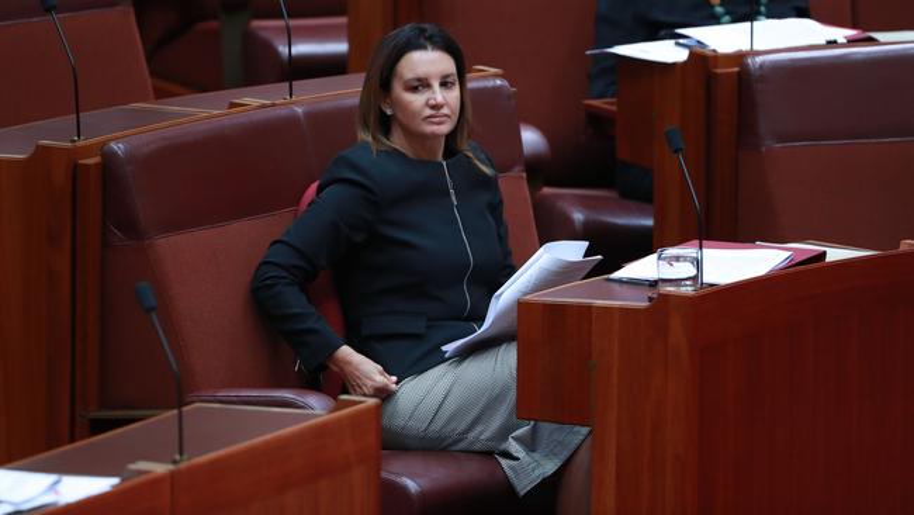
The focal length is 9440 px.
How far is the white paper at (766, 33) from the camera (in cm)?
1985.0
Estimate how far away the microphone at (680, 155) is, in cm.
1854.8
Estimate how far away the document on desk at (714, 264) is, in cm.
1863.0
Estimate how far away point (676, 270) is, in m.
18.491
